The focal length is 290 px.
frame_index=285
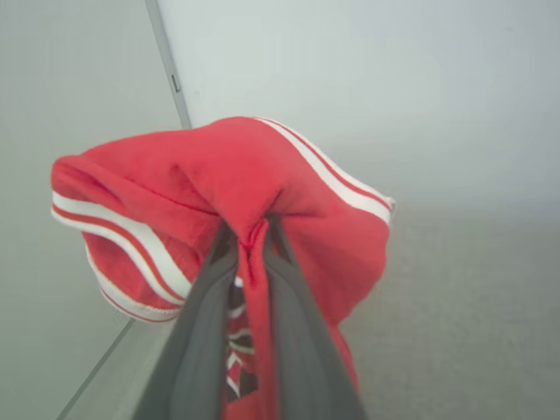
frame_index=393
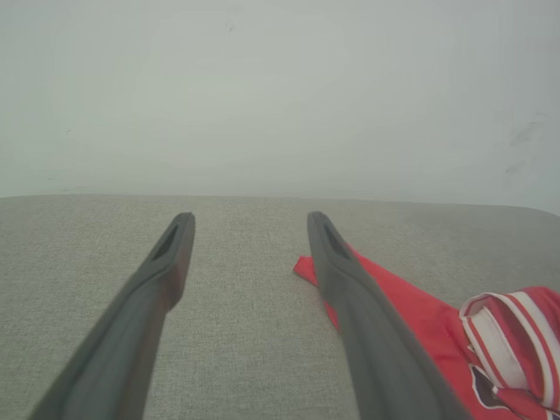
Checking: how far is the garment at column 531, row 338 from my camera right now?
19 cm
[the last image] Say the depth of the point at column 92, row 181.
60 cm
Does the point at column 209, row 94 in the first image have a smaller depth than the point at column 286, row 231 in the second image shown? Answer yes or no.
no
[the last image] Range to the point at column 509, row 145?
72 cm
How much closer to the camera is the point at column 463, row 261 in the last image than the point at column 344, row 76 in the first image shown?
12 cm
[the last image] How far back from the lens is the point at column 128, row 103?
53 cm
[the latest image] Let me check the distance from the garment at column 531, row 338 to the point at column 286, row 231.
25 cm
